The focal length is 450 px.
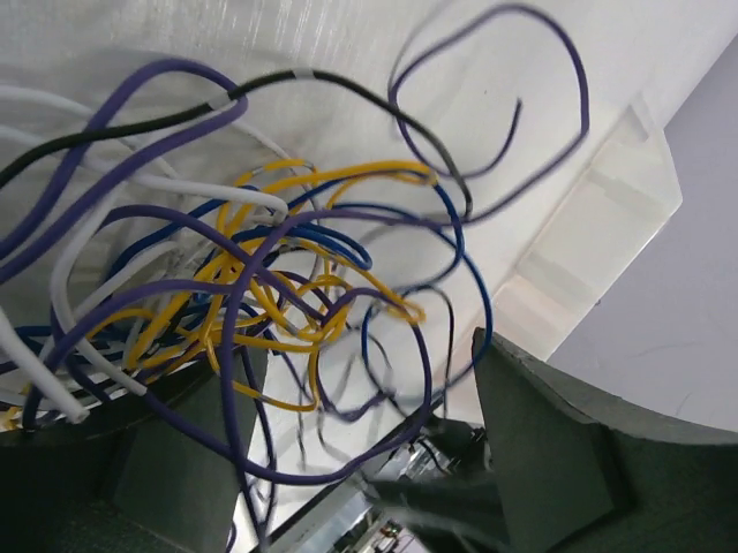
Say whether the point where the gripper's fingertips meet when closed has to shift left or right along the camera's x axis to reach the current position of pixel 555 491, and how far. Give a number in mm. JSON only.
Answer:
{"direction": "right", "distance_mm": 35}

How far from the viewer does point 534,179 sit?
0.284m

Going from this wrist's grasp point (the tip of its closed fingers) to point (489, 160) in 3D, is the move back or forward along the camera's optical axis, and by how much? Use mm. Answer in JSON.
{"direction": "forward", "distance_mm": 55}

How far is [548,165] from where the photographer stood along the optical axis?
0.945 feet

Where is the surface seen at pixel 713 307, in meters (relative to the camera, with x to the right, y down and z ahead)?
(0.560, 0.038, 0.735)

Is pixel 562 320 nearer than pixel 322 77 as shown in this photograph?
No

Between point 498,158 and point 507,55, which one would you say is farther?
point 498,158

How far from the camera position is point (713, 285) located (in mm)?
728

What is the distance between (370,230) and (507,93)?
7.6 cm

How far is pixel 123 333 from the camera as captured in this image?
95mm

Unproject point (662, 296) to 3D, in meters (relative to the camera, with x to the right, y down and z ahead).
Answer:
(0.500, 0.022, 0.772)

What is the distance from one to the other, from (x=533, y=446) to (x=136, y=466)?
0.074 m

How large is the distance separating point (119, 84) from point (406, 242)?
137mm

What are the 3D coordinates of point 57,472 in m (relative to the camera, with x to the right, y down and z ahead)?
(-0.037, 0.022, 0.052)

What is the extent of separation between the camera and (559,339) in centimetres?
42.8

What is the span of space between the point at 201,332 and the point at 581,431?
7.8cm

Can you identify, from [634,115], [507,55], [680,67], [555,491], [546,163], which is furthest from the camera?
[680,67]

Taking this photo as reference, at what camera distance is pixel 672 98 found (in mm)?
526

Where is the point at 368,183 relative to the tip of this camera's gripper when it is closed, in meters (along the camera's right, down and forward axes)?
(0.001, -0.048, -0.009)

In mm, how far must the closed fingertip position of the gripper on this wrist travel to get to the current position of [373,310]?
63

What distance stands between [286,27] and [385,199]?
0.256 feet

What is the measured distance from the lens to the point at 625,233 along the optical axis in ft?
1.259

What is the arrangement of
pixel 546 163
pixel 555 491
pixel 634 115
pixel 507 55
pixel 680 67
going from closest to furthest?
pixel 555 491, pixel 507 55, pixel 546 163, pixel 634 115, pixel 680 67

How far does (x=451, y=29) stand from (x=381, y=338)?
16.7cm

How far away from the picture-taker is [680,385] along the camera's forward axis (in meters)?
0.786

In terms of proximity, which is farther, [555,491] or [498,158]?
[498,158]

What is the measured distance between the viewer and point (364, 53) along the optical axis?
0.335 feet
